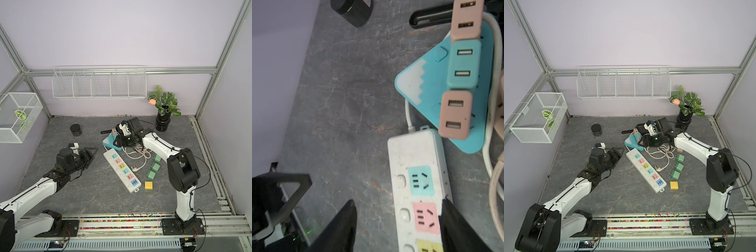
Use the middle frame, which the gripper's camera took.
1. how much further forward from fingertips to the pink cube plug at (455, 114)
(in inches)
2.4 in or so.
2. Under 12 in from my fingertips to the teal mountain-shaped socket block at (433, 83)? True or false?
True
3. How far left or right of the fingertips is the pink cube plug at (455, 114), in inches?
Estimate: 2.1 in to the right.
